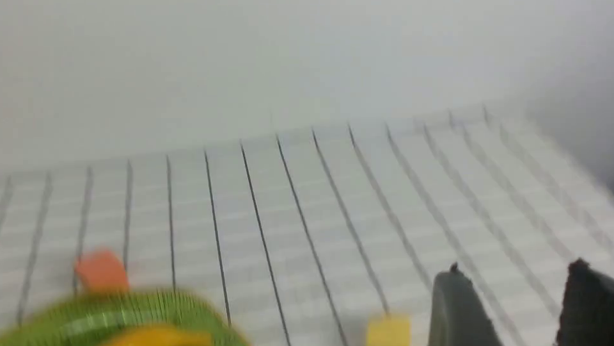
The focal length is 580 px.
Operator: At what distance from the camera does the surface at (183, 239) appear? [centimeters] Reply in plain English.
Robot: The surface at (183, 239) sits 59.7 cm from the camera.
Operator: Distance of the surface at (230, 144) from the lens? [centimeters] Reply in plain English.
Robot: The camera sees the surface at (230, 144) at a depth of 71.6 cm.
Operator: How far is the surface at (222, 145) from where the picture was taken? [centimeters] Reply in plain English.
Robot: Seen from the camera, the surface at (222, 145) lies at a depth of 71.6 cm.
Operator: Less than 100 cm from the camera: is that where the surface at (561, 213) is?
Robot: yep
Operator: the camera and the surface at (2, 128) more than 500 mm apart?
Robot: yep
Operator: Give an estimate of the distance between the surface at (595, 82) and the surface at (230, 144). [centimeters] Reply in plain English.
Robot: distance from the surface at (595, 82) to the surface at (230, 144) is roughly 47.6 cm
